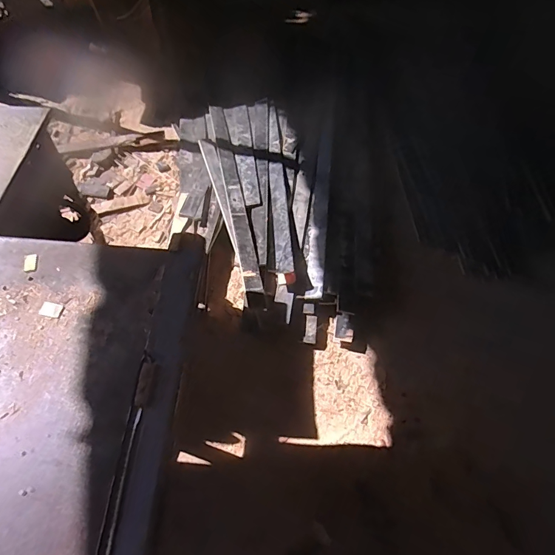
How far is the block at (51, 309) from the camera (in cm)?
71.9
